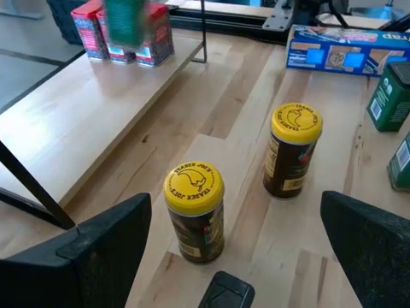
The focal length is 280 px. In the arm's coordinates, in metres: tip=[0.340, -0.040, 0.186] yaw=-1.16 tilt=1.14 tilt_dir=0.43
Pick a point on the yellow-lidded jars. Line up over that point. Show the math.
Yellow-lidded jars: at (195, 210)
Going straight down, the gripper lands at: (228, 300)
Error right in the image ≈ -0.023 m
Error up in the image ≈ 0.057 m
Image right, in the arm's axes = (cos(yaw), sin(yaw)) = (cos(-1.16), sin(-1.16)) = (0.399, -0.917)
Image up, in the arm's axes = (-sin(yaw), cos(yaw)) = (0.917, 0.399)
Move = error right × image right + error up × image up = -0.023 × (0.399, -0.917) + 0.057 × (0.917, 0.399) = (0.043, 0.044) m
Target = tip + move = (0.340, -0.040) + (0.043, 0.044) = (0.383, 0.004) m
Length of the move = √(0.043² + 0.044²) = 0.062 m
Already lined up (within 0.02 m)? 0.062 ≥ 0.02, so no
